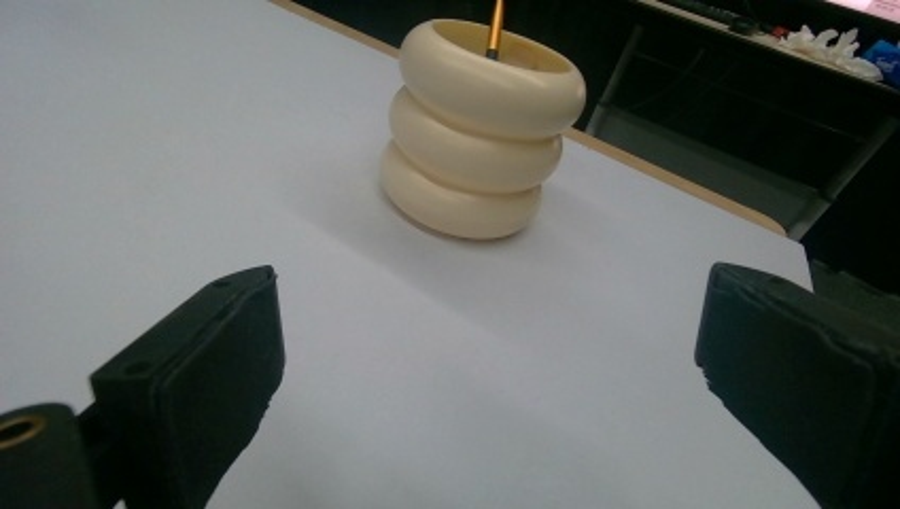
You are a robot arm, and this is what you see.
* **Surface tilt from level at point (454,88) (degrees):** 82
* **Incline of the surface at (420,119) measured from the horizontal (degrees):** 75
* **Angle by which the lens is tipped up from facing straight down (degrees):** 53
